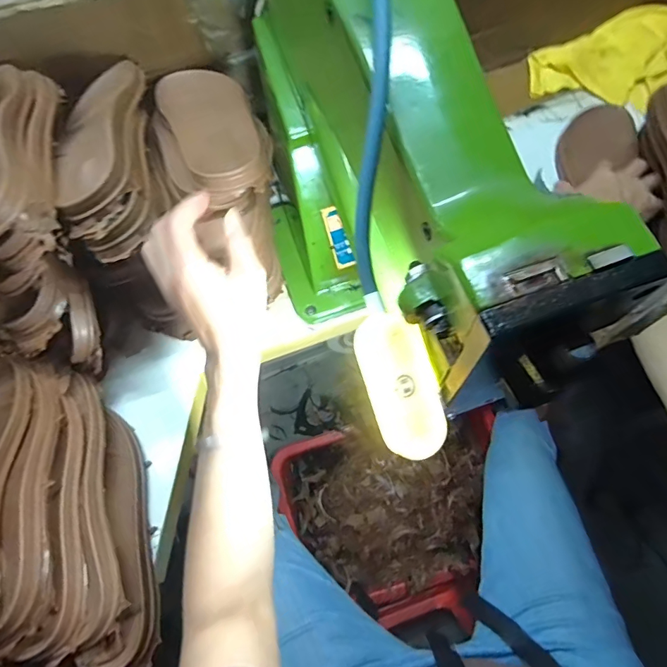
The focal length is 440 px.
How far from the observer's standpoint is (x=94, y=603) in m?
0.407

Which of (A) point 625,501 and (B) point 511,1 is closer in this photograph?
(B) point 511,1

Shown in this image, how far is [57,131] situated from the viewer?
1.449 feet

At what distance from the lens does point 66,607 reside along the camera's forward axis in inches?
15.34

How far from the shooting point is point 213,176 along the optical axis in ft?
1.346

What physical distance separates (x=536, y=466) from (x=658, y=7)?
0.761 m

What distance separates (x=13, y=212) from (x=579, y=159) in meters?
0.677

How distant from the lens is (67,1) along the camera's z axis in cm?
46.5

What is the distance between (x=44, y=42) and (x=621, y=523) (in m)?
1.548

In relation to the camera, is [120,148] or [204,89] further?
[204,89]

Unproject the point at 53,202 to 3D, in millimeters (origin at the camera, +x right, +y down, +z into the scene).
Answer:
(-246, -115, 384)

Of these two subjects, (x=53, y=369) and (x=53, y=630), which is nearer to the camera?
(x=53, y=630)

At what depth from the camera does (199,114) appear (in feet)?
1.594

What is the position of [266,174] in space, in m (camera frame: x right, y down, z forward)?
(-0.066, -0.157, 0.430)

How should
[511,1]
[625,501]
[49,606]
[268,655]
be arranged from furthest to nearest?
[625,501]
[511,1]
[49,606]
[268,655]

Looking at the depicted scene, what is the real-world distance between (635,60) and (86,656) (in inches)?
41.65

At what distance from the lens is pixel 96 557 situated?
0.418m

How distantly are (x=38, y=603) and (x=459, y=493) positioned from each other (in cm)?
84.9

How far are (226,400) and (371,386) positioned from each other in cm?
15.6

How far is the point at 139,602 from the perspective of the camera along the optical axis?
426 mm

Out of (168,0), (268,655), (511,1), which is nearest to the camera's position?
(268,655)

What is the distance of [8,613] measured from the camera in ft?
1.167

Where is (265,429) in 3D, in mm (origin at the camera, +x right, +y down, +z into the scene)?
(-205, 290, 1316)
